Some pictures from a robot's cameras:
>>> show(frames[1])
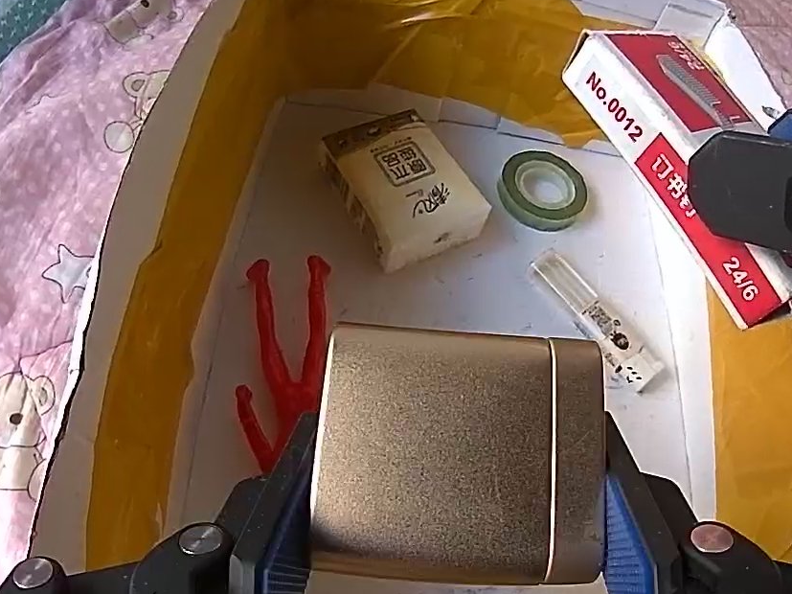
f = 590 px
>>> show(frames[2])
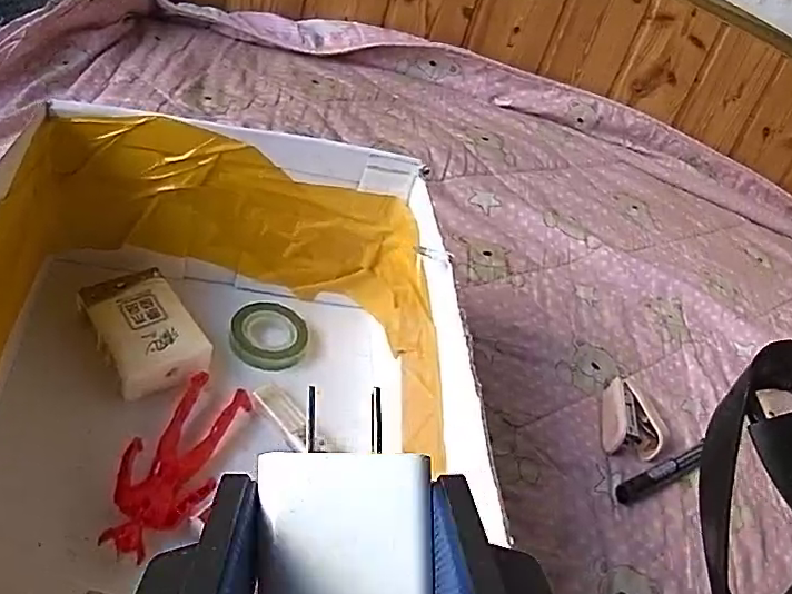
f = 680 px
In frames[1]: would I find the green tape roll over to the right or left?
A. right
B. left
A
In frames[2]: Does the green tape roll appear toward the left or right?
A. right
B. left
B
